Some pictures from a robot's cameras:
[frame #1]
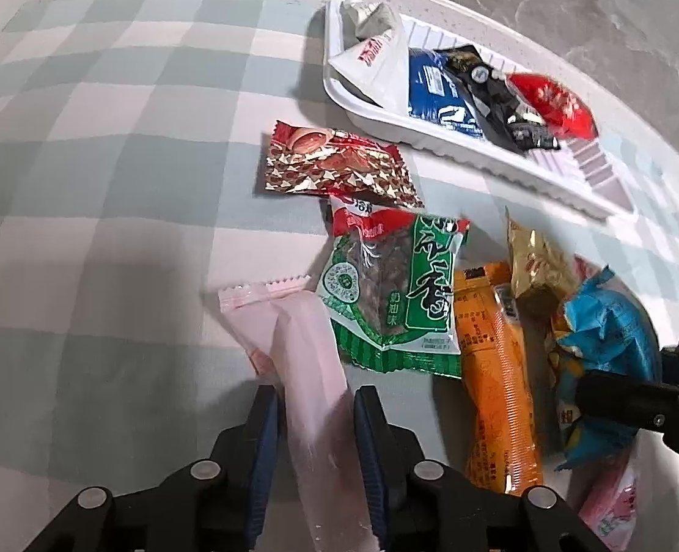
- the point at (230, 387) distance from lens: 121 millimeters
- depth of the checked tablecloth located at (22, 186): 131 millimeters
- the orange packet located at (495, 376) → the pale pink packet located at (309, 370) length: 69 millimeters
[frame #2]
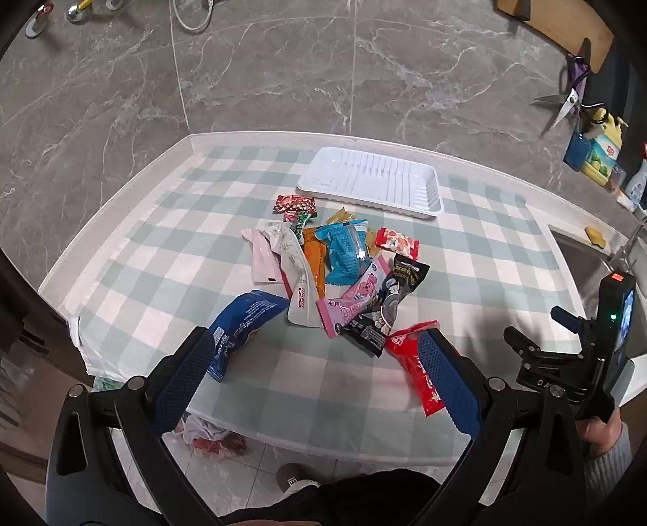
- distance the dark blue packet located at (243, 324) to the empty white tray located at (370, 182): 397 millimeters
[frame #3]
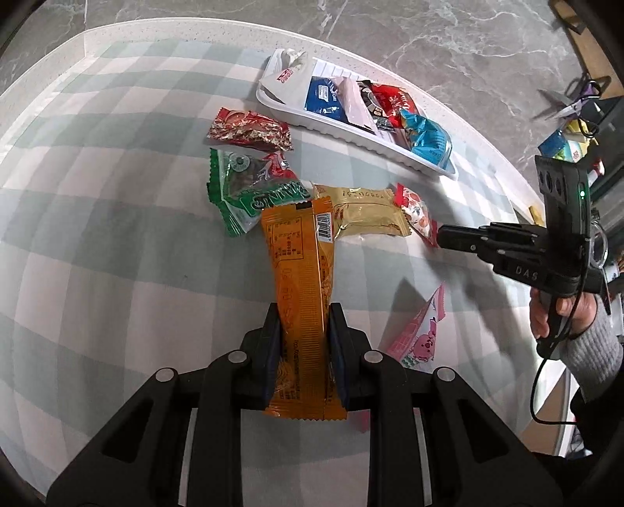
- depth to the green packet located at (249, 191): 154 millimeters
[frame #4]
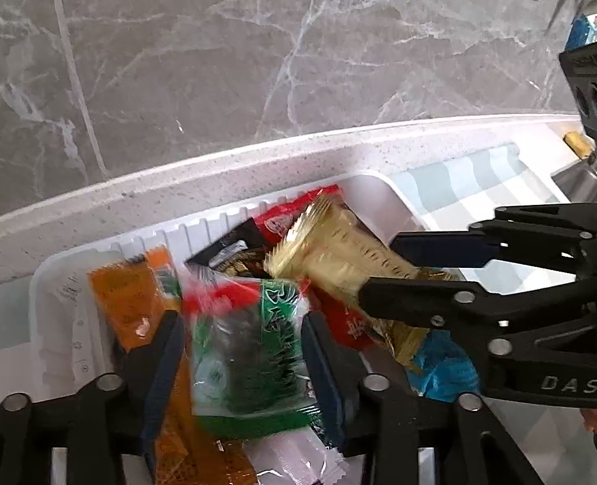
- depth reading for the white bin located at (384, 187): 259 millimeters
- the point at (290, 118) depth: 215 millimeters
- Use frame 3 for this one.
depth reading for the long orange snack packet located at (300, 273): 116 millimeters
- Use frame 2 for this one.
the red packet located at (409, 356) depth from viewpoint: 244 millimeters
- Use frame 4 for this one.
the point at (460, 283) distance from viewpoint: 113 millimeters
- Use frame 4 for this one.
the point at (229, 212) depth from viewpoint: 217 millimeters
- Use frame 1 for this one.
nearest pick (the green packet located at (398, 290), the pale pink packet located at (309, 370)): the pale pink packet
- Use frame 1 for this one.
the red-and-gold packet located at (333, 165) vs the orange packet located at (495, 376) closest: the orange packet
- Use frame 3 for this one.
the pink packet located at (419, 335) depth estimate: 146 millimeters
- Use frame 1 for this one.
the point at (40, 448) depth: 86 millimeters
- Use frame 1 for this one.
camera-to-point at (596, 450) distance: 119 millimeters
